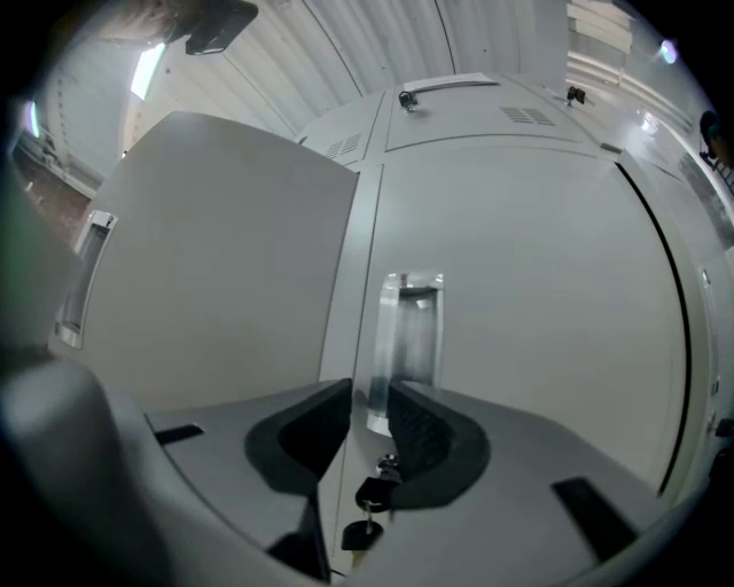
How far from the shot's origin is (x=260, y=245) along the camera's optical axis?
12.0 centimetres

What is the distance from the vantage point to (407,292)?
12.2 centimetres

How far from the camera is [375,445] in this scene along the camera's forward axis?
88 millimetres

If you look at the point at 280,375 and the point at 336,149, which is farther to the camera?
the point at 336,149

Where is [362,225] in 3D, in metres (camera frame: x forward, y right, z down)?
(0.151, -0.006, -0.062)

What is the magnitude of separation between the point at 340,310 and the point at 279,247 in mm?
71

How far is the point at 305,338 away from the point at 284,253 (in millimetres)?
70

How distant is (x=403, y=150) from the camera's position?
0.171m

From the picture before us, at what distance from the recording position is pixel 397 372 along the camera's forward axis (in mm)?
113

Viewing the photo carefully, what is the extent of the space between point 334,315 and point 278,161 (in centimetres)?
16.2

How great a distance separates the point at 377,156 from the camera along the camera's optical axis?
0.186 metres

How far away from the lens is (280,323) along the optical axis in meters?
0.120

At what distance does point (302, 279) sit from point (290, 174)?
10.7cm

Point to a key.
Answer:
[371, 495]

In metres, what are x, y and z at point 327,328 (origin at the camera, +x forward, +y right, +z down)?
(0.131, -0.033, 0.027)

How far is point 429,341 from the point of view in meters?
0.112

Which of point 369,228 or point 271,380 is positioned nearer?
point 271,380

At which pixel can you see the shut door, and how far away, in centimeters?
(526, 298), 8.1 centimeters

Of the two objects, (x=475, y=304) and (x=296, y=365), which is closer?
(x=475, y=304)
